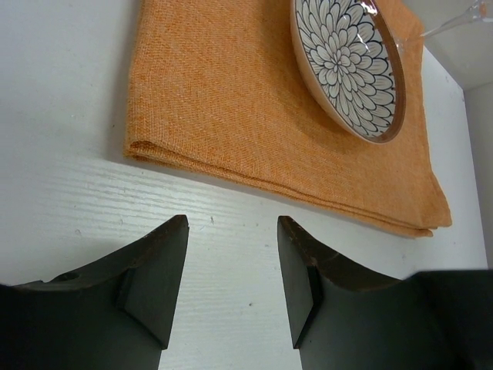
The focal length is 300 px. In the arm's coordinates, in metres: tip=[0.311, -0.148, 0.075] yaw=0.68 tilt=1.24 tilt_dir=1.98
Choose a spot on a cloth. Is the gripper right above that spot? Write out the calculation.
Cloth: pixel (221, 104)
Spot straight below the gripper: (176, 234)
Gap right in the picture: about 0.024 m
Gap up in the picture: about 0.099 m
Picture right, in the arm's axes = (cos(yaw), sin(yaw)) = (cos(0.68), sin(0.68)) = (0.778, 0.629)
Picture up, in the arm's axes = (-sin(yaw), cos(yaw)) = (-0.629, 0.778)
Move = gap right * picture right + gap up * picture up = 0.024 * (0.778, 0.629) + 0.099 * (-0.629, 0.778) = (-0.044, 0.092) m
New position = tip + move = (0.311, -0.148) + (-0.044, 0.092) = (0.267, -0.056) m
Distance to move = sqrt((-0.044)^2 + 0.092^2) = 0.102 m
Lined up (within 0.02 m)? 0.102 >= 0.02, so no
